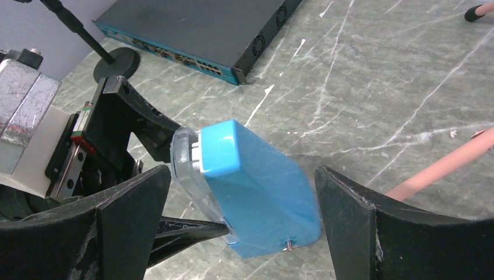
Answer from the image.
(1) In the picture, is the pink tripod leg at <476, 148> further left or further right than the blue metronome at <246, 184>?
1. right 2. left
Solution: 1
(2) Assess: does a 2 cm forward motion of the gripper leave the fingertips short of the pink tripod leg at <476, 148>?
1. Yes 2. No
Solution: 1
